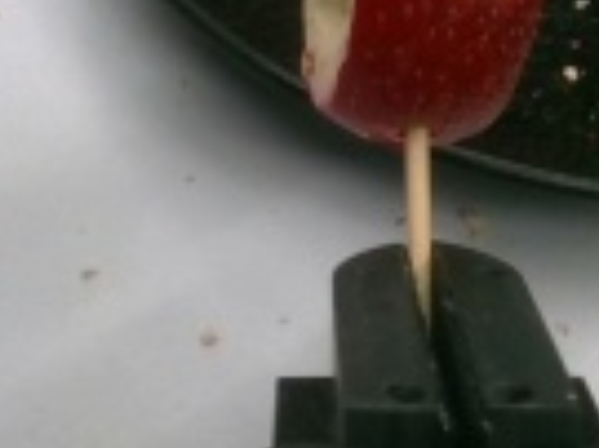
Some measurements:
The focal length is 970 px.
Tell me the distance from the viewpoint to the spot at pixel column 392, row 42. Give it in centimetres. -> Roughly 8.7 centimetres.
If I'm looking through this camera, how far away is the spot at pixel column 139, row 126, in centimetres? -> Close to 18.9 centimetres.
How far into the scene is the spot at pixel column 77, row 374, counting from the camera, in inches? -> About 6.0 inches from the camera.
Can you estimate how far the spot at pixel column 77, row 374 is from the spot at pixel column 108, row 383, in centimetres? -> roughly 0.5 centimetres
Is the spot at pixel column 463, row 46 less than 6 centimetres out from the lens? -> nope
